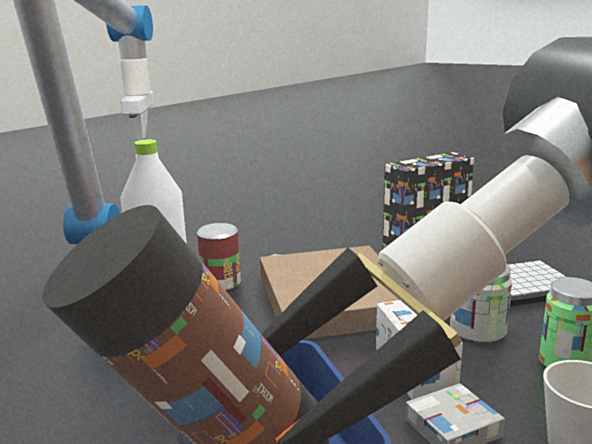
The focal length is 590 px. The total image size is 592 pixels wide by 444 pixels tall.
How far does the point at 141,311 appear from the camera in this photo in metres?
0.291

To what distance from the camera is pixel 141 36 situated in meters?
1.207

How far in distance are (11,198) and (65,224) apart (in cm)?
80.0

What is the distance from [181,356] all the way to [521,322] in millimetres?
769

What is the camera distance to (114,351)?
0.302 metres

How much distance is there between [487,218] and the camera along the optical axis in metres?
0.384

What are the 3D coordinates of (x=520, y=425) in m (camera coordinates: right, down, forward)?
(0.270, 0.245, 0.716)

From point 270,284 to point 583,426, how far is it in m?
0.526

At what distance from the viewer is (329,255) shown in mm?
1120

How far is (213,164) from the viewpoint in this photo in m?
2.001

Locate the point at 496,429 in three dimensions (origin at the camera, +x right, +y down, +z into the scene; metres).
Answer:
(0.232, 0.240, 0.687)

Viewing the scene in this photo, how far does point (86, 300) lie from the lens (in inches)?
11.08

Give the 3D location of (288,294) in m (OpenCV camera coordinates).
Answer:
(-0.013, 0.119, 0.966)

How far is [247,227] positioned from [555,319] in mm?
769

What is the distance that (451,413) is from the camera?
697 mm

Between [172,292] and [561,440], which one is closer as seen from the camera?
[172,292]

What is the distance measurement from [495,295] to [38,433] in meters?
0.641

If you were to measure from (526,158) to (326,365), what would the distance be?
15.58 inches

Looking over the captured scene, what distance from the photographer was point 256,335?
0.354m
